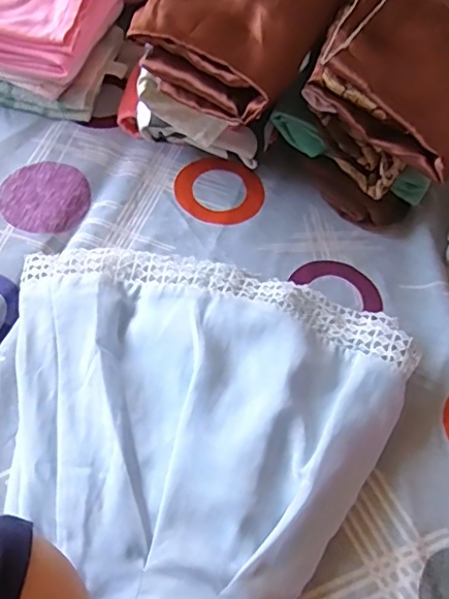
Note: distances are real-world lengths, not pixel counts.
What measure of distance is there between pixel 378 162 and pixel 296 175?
101 millimetres

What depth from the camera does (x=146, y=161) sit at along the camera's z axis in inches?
24.86

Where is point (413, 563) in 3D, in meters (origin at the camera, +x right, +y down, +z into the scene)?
(0.150, 0.209, 0.463)

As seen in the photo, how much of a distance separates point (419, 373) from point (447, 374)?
24 mm

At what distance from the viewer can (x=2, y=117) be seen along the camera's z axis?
0.646m

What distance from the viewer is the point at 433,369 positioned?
1.780 feet

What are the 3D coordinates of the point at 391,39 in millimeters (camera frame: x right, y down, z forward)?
(146, -227, 508)

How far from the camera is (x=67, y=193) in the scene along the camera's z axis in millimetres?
598

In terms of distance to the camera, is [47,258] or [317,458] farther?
[47,258]

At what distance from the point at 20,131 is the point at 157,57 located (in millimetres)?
217

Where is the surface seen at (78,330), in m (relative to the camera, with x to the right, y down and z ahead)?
(-0.127, 0.027, 0.495)

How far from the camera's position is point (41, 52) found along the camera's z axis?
0.567m

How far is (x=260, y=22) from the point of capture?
491 millimetres

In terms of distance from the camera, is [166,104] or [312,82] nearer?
[312,82]

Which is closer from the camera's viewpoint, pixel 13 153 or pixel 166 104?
pixel 166 104

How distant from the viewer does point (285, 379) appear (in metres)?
0.467

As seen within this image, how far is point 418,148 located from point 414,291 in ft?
0.488

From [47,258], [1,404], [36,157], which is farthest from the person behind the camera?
[36,157]

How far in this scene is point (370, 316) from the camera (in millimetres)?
534

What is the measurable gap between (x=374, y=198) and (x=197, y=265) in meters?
0.188

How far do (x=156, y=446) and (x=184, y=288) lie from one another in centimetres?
14.0

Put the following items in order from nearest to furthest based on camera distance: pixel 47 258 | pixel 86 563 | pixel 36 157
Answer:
pixel 86 563 → pixel 47 258 → pixel 36 157

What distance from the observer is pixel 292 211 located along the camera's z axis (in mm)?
617
